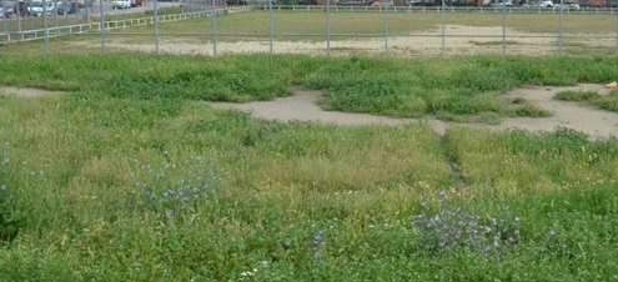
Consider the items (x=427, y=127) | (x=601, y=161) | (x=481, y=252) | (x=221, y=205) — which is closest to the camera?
(x=481, y=252)

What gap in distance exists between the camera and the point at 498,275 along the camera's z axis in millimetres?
5270

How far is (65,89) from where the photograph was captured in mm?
15800

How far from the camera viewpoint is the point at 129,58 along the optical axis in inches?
744

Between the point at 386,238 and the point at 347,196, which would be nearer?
the point at 386,238

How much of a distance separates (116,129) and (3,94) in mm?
4603

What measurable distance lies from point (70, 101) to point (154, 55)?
6.65 m

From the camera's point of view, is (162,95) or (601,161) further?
(162,95)

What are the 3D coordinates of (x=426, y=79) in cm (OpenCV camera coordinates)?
(206, -109, 1563)

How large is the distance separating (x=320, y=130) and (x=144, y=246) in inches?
198

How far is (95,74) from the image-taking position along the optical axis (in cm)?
1668

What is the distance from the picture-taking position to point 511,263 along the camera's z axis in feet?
17.7

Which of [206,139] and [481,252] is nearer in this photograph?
[481,252]

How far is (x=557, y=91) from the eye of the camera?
14.8 m

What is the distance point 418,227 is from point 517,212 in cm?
93

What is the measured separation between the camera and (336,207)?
728 centimetres

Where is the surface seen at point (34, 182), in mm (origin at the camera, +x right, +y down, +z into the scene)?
(-2226, 334, 7742)

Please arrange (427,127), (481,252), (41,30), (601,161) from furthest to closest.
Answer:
(41,30) > (427,127) > (601,161) > (481,252)

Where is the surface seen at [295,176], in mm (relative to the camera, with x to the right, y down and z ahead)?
(-120, 330, 8456)

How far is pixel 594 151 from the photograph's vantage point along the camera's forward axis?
9391mm

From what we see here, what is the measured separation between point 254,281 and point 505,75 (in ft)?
37.4

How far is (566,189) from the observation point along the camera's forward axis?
763 centimetres

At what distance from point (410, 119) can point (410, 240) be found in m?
6.44
